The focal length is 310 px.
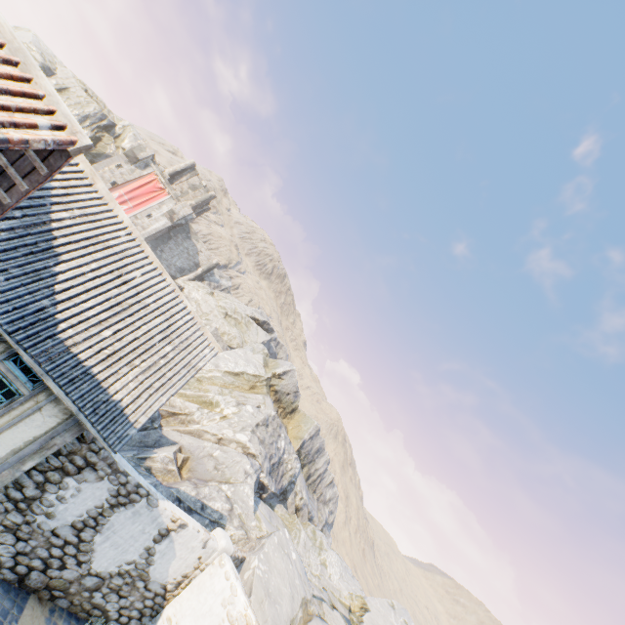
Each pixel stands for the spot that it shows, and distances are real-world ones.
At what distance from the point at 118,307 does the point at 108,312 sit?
11.5 inches

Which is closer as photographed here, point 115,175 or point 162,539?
point 162,539

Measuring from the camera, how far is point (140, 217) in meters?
36.2

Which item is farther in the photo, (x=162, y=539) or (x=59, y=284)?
(x=162, y=539)

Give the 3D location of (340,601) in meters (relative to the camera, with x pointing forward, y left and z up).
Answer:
(16.41, -1.46, -15.15)

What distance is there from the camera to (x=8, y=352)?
19.8 ft

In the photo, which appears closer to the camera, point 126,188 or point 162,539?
point 162,539

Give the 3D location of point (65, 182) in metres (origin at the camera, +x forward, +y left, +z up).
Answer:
(7.70, 6.07, 3.21)

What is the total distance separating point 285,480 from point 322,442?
908cm

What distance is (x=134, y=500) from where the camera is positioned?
7828 millimetres

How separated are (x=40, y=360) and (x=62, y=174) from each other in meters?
4.76

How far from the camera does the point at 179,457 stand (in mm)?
15727

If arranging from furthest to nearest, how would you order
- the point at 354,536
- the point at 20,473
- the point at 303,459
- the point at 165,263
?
1. the point at 354,536
2. the point at 165,263
3. the point at 303,459
4. the point at 20,473

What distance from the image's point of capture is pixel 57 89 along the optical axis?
1363 inches

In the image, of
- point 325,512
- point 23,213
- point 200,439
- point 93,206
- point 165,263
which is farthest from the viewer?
point 165,263

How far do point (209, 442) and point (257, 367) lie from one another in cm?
1352

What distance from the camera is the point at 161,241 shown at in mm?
39812

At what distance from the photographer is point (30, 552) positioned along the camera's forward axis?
6848 millimetres

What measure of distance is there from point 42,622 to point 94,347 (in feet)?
20.1

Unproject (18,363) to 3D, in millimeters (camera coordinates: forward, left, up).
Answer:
(6129, 5775, -1006)

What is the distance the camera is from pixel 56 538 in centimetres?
706

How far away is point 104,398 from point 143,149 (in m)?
38.6

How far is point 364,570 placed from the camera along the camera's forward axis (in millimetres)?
58156
